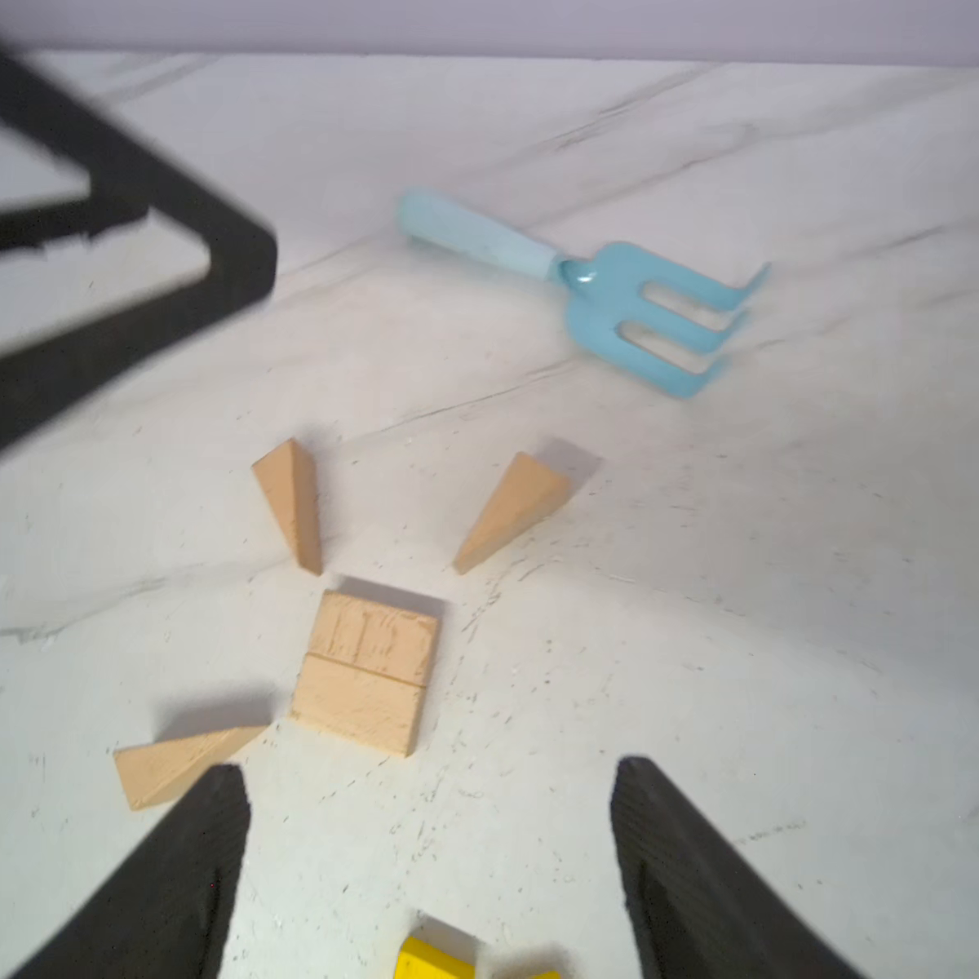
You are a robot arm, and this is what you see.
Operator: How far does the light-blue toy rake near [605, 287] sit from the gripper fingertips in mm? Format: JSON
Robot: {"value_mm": 286}
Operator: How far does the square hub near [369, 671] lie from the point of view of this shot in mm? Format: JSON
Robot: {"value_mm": 265}
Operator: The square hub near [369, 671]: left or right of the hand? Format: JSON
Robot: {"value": "left"}
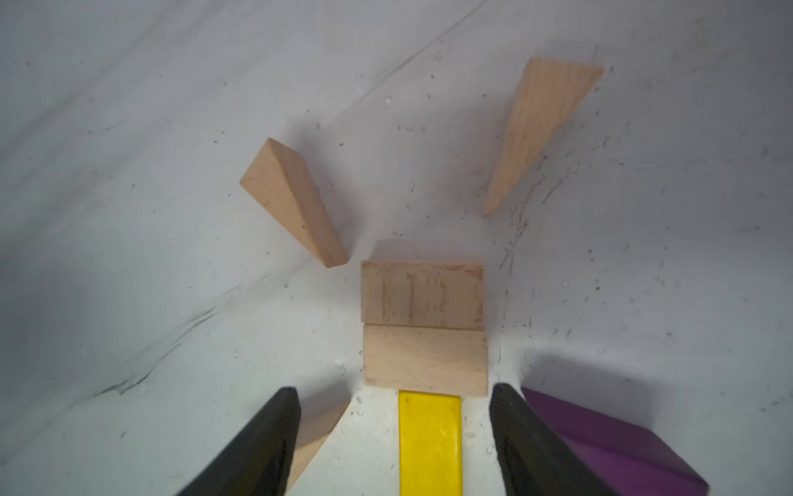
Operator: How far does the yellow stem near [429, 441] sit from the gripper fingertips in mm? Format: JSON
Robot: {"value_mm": 66}
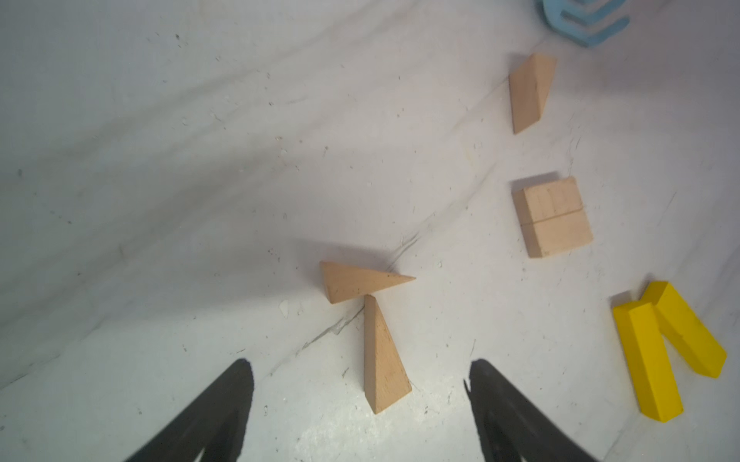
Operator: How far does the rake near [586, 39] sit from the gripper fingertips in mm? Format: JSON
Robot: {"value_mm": 390}
